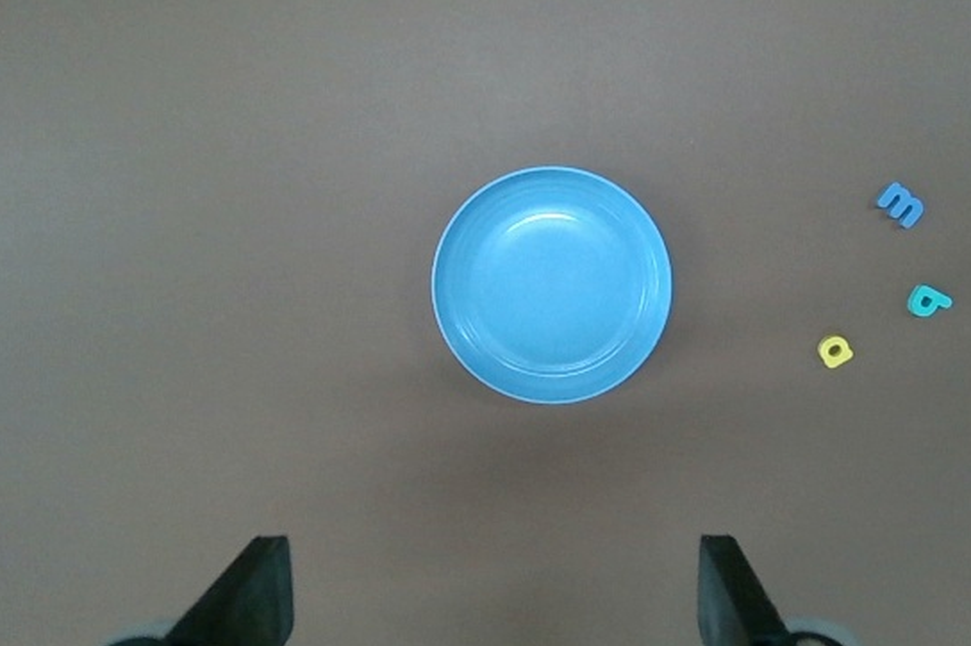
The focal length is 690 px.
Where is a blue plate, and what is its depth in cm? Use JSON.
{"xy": [554, 265], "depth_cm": 58.7}
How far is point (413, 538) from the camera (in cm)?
62.9
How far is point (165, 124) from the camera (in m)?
0.581
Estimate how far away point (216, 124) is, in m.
0.580
